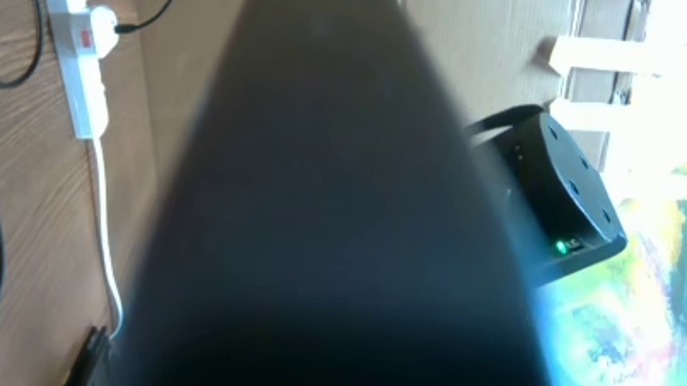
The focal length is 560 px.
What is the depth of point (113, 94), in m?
0.798
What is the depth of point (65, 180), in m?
0.623
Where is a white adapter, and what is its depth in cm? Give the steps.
Position in the image: (84, 26)
Endpoints: (57, 49), (117, 35)
Span in the image = √((117 − 57)² + (49 − 35)²) = 62 px
Real span ≈ 6.5 cm
Distance = focal length × real span ÷ span in the image = 560 × 6.5 ÷ 62 = 58.7 cm
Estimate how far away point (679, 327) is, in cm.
119.5
